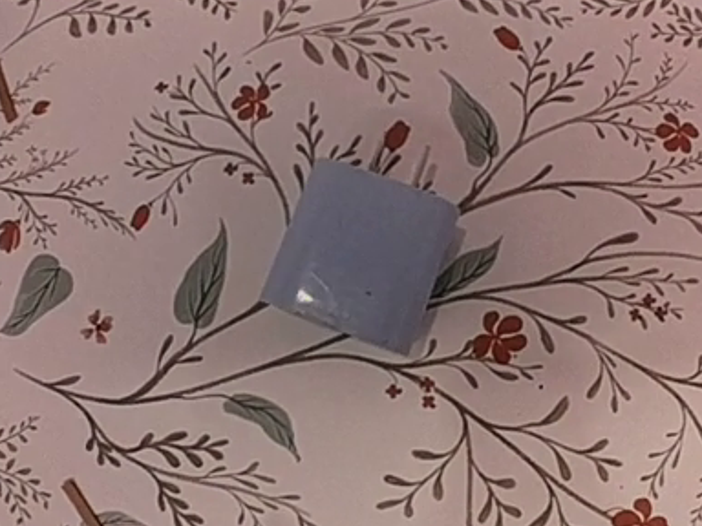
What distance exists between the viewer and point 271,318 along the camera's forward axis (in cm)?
18.4

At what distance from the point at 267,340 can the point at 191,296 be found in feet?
0.091

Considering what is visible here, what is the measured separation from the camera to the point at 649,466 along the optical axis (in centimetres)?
16.9

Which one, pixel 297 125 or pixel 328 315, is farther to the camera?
pixel 297 125

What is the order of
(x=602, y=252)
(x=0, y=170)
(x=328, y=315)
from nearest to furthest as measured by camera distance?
(x=328, y=315) → (x=602, y=252) → (x=0, y=170)

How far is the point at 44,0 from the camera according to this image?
208mm

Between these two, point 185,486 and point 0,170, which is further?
point 0,170

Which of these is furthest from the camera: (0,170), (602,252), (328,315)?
(0,170)

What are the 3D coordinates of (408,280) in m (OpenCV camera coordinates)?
(0.015, 0.004, 0.157)

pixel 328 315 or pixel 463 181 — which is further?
pixel 463 181

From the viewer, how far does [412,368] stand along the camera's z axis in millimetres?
179

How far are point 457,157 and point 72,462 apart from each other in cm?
15.7

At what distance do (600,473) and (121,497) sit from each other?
150mm

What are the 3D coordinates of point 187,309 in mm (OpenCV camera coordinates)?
(-50, 14, 187)

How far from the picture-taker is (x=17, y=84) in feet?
0.669

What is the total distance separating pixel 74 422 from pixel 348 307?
10.2 cm

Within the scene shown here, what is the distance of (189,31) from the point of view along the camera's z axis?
200 mm

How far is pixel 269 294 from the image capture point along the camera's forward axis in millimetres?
162

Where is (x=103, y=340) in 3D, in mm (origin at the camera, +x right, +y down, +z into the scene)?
(-79, 24, 188)

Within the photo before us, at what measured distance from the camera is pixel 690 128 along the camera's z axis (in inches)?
7.17

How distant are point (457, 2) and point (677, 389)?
5.64 inches

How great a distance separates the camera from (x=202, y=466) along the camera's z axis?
18.0 centimetres

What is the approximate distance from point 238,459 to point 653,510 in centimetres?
13.0
